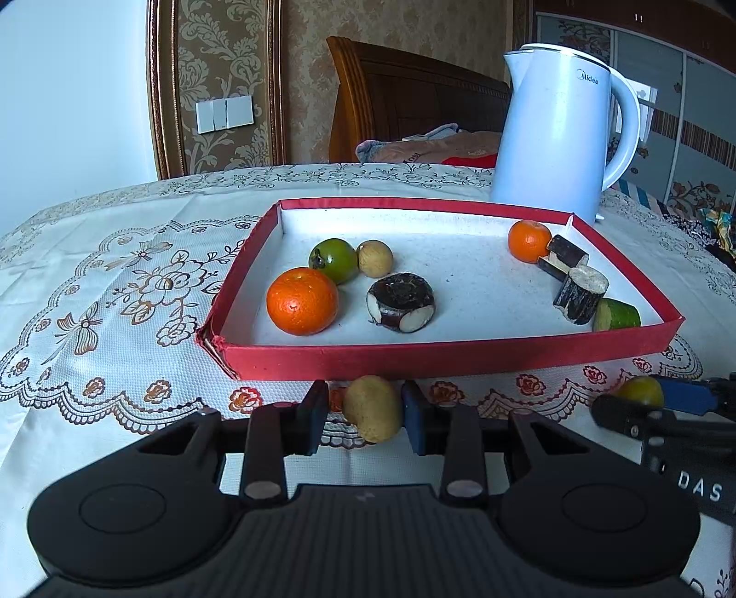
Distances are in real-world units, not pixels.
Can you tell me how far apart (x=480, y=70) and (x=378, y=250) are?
2.294m

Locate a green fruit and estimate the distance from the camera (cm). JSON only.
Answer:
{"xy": [335, 260], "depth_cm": 23.9}

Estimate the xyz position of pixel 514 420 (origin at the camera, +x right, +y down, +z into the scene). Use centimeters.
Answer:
(4.2, 3.2, 8.7)

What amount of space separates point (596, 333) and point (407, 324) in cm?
11.5

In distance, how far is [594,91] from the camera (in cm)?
27.2

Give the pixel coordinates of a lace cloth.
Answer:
(115,299)

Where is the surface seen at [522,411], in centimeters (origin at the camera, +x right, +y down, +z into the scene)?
(8.5, 5.7, 16.6)

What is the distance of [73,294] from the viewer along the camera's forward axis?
0.791ft

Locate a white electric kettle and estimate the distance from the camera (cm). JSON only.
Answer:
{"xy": [557, 138], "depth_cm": 31.7}

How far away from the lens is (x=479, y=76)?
1.697m

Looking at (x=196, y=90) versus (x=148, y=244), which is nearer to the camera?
(x=148, y=244)

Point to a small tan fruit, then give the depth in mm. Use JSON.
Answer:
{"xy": [373, 407], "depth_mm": 136}

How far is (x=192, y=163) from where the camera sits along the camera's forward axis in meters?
0.795

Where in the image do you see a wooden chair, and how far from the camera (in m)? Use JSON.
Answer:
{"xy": [414, 101], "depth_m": 1.272}

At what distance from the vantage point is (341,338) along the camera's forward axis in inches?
8.24

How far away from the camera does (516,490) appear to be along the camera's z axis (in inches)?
2.22

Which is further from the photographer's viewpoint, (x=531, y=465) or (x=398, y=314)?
(x=398, y=314)

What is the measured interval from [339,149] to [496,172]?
88.7 cm

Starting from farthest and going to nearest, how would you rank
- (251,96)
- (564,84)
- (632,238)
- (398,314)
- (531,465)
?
(251,96)
(632,238)
(564,84)
(398,314)
(531,465)

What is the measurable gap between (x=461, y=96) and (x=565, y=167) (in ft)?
5.163

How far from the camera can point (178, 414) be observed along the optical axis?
0.156m

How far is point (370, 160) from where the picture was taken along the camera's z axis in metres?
1.084
